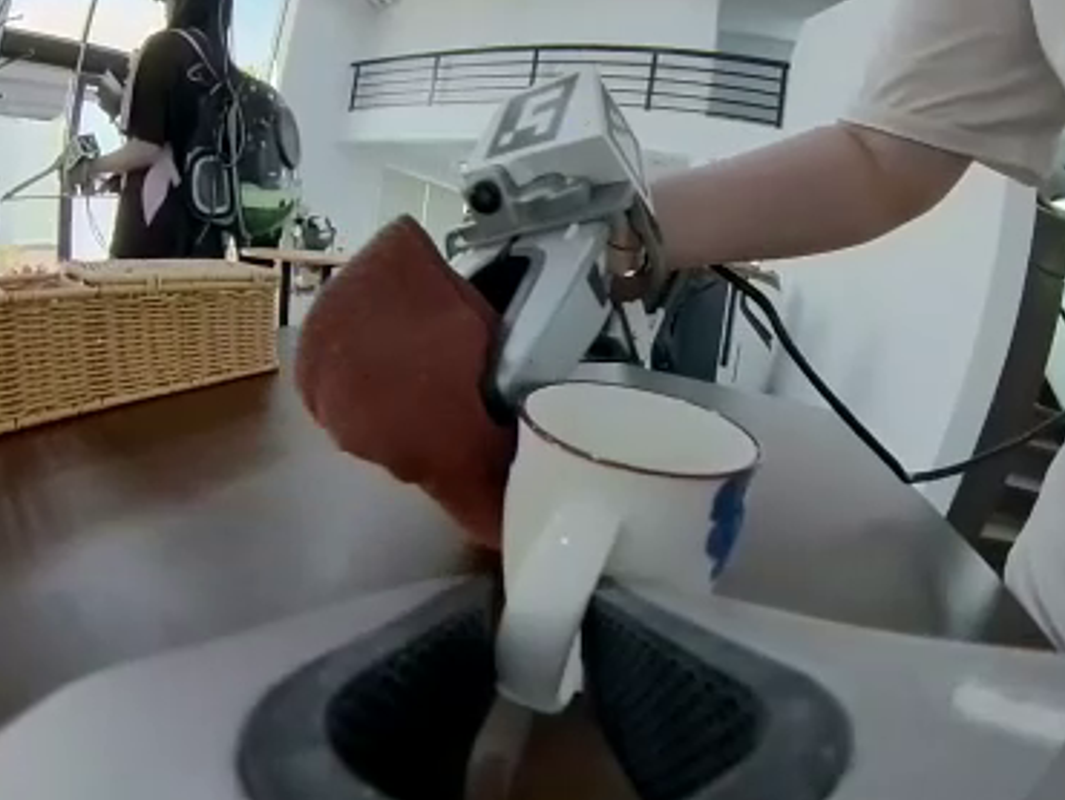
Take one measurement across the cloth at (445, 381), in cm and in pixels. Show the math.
Real size ≈ 6.3 cm
Endpoints: (368, 459), (496, 331)
Apparent size = √((496 − 368)² + (459 − 331)²) = 181 px
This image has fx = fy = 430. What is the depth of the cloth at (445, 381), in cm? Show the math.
Depth = focal length × real size / apparent size = 430 × 6.3 / 181 = 15.0 cm
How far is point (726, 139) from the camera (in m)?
4.329
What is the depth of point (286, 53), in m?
4.798
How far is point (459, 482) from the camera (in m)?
0.147
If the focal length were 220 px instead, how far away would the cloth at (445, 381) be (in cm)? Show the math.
Depth = focal length × real size / apparent size = 220 × 6.3 / 181 = 7.7 cm
